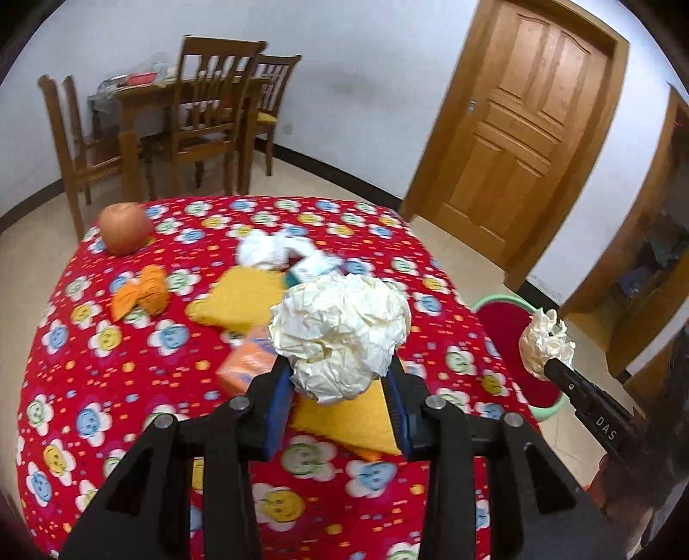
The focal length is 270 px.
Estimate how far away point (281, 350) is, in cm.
10.2
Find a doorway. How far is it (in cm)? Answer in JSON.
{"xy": [515, 142], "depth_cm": 123.1}
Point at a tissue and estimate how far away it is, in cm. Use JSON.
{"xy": [338, 329], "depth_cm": 9.7}
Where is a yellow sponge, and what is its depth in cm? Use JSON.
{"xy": [245, 294], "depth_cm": 23.0}
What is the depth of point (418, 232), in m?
1.698
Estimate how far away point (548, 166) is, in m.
1.170
